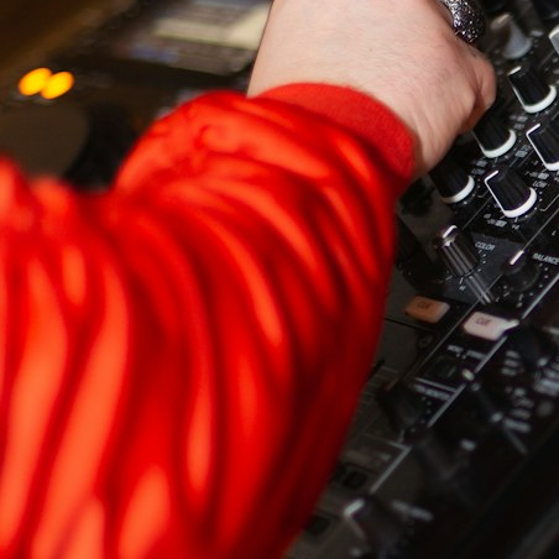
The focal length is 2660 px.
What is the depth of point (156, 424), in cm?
110.3
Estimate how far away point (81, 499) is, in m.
1.087
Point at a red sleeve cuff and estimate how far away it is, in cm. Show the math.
Location: (355, 118)
Endpoints: (266, 88), (414, 151)
Span in the image = sqrt((414 - 266)^2 + (151 - 88)^2) = 161 px
Actual span ≈ 7.6 cm
Distance from the camera = focal length * actual span / span in the image = 2660 * 7.6 / 161 = 125.6 cm
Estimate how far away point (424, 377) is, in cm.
127.1
